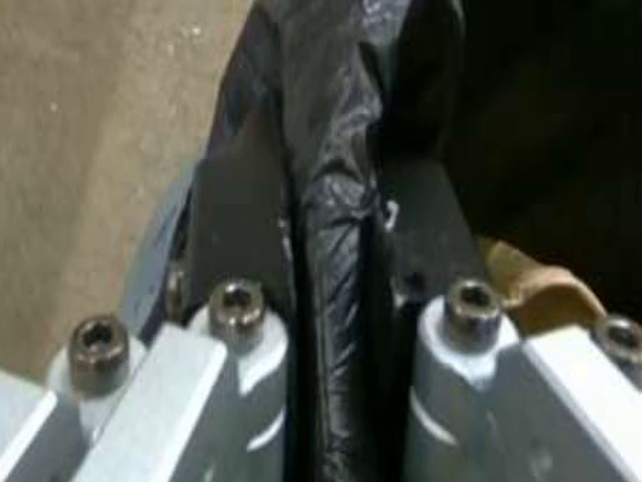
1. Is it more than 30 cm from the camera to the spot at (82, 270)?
Yep.
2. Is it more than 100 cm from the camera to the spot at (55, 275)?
Nope.
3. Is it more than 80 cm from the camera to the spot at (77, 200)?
Nope.
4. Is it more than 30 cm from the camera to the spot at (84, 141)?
Yep.
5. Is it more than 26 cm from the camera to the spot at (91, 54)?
Yep.
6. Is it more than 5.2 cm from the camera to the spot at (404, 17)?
Yep.
